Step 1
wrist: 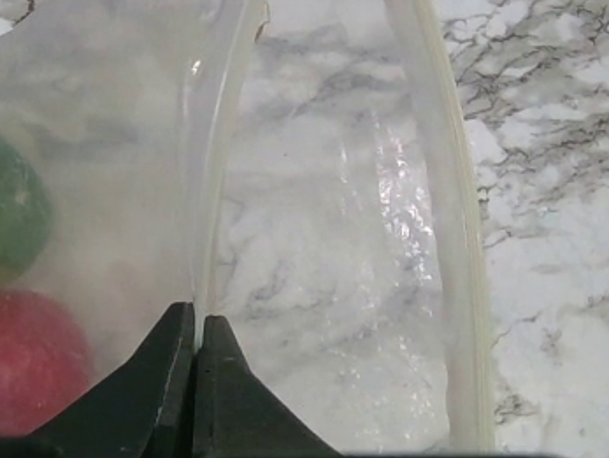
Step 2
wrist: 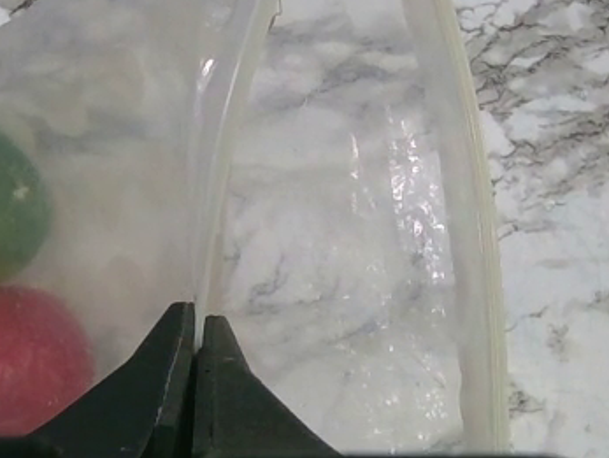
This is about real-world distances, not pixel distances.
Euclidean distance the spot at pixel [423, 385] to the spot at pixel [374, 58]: 177 millimeters
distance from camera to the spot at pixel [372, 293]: 369 millimeters
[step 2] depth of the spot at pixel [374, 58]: 381 millimeters
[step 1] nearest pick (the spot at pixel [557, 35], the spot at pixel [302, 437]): the spot at pixel [302, 437]
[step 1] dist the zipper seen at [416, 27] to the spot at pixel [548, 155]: 106 millimeters
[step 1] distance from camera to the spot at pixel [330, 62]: 383 millimeters
